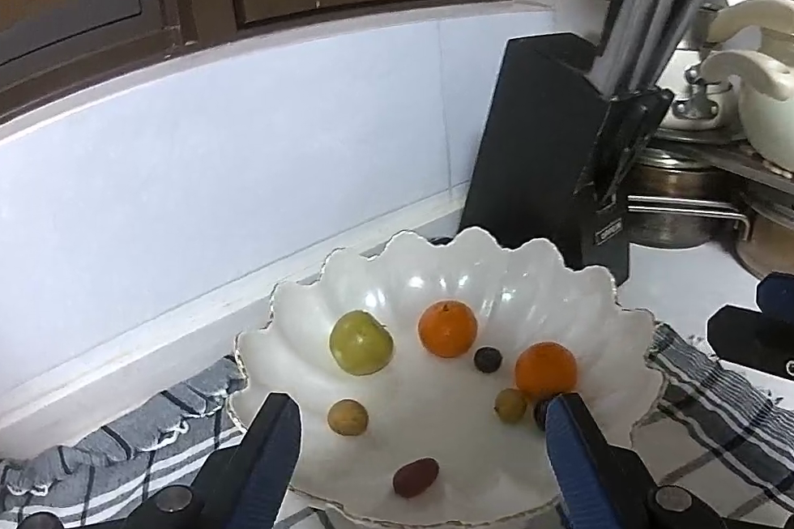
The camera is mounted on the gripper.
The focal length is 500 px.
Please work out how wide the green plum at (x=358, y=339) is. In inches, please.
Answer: 2.0 in
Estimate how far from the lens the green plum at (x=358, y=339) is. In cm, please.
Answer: 36.4 cm
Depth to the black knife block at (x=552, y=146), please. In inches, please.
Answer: 14.8 in
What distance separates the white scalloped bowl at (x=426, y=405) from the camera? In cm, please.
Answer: 35.4 cm
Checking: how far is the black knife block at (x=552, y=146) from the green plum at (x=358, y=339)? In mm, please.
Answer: 212 mm
